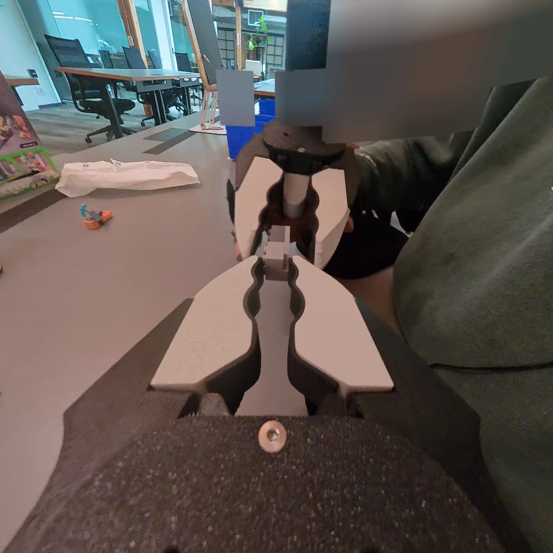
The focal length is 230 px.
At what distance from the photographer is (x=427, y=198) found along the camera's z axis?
14.26 inches

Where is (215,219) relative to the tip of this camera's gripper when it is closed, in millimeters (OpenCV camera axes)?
(-106, -90, 263)

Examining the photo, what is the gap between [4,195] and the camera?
0.397 m

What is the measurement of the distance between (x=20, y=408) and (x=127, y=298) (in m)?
0.116

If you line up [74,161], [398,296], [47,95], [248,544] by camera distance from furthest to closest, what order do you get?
[47,95], [74,161], [398,296], [248,544]

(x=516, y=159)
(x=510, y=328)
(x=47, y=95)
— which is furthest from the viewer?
(x=47, y=95)

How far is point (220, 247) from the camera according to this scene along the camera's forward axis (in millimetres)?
346

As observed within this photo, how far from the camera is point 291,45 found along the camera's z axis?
154mm

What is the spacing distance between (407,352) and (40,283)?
36.4cm

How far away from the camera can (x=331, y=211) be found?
0.164 m

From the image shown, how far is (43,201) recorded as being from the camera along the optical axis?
1.324 ft

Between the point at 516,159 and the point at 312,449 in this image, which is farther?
the point at 516,159

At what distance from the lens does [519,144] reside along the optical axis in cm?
18.4

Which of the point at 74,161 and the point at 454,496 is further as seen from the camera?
the point at 74,161

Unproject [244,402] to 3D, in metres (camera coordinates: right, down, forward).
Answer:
(-0.026, 0.102, 0.188)

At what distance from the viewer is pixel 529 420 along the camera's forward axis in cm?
12.2

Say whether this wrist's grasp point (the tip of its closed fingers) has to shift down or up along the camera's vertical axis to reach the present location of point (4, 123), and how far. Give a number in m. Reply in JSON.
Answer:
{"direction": "up", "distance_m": 0.246}

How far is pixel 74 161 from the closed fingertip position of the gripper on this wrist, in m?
0.718

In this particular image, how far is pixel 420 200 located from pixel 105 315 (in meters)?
0.449

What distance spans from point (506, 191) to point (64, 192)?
0.617m

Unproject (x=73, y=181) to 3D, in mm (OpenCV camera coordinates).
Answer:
(-358, -168, 409)

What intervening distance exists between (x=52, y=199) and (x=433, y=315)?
600 millimetres

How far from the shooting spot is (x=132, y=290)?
267 millimetres

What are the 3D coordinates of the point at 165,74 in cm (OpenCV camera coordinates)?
(-147.8, -269.7, 309.7)

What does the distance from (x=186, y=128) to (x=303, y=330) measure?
1.218 m

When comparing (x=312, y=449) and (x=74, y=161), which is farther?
(x=74, y=161)

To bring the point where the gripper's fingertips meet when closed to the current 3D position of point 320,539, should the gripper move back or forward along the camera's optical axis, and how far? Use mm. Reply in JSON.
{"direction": "back", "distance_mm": 107}
